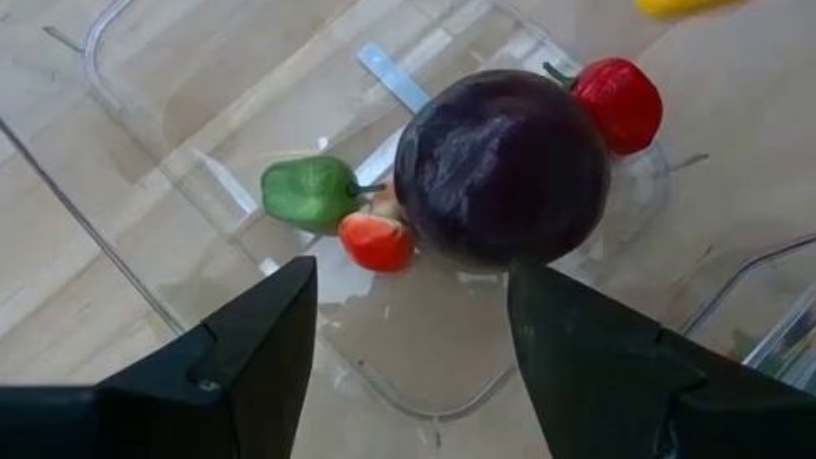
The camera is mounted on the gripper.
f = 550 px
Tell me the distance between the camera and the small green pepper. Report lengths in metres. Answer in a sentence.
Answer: That's 0.195 m.
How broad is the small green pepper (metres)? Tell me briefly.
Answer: Around 0.038 m, I'd say.
